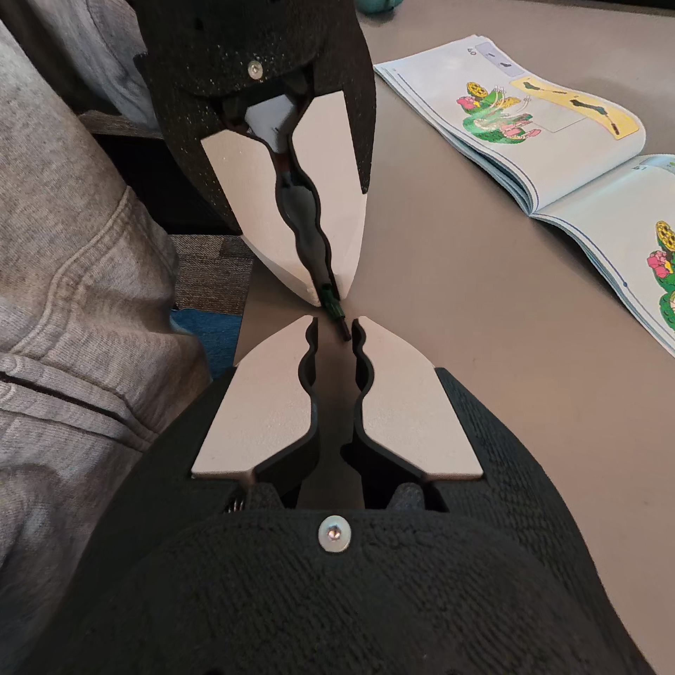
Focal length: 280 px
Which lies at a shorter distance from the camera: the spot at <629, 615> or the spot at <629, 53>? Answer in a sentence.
The spot at <629, 615> is closer.
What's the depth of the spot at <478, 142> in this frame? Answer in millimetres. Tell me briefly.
218 mm from the camera.
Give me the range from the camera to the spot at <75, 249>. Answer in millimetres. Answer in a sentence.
I'd estimate 118 mm.
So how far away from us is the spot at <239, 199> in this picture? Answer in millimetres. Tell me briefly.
132 mm or so.
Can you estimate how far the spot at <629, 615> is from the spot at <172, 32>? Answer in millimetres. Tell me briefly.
Roughly 302 mm.
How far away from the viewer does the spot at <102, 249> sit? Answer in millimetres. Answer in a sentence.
That's 131 mm.
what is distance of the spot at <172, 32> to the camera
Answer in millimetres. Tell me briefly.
105 mm from the camera.
